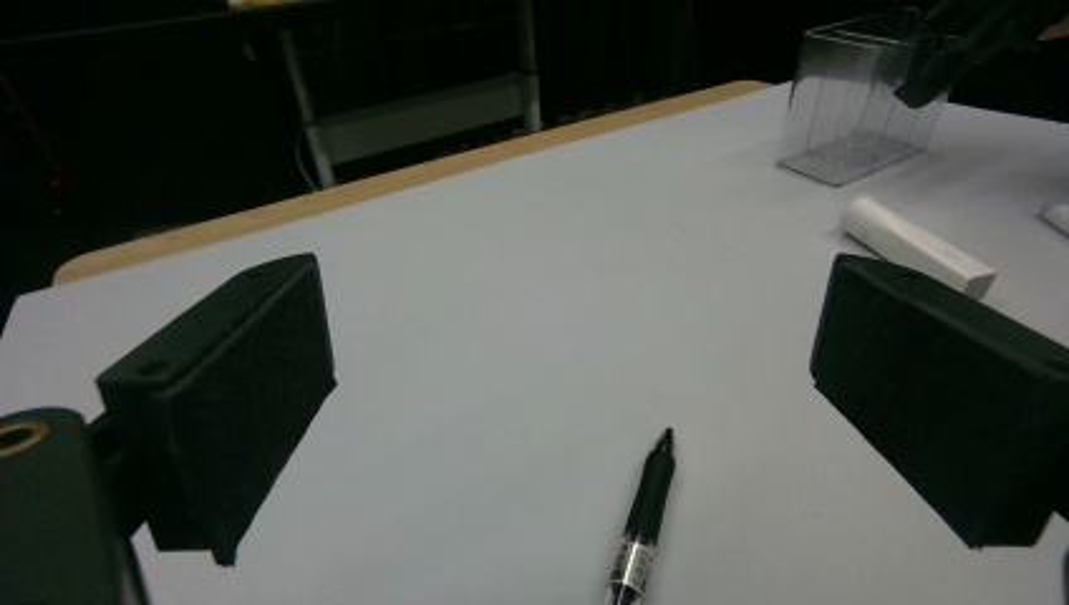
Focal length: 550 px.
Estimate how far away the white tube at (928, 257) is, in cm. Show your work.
Actual size ~ 9.0 cm
Edges: (845, 209), (987, 291)
Apparent size = sqrt((987 - 845)**2 + (291 - 209)**2) = 164 px
Distance = focal length * actual size / apparent size = 550 * 9.0 / 164 = 30.2 cm
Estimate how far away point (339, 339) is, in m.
0.307
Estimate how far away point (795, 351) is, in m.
0.272
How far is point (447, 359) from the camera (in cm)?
28.6
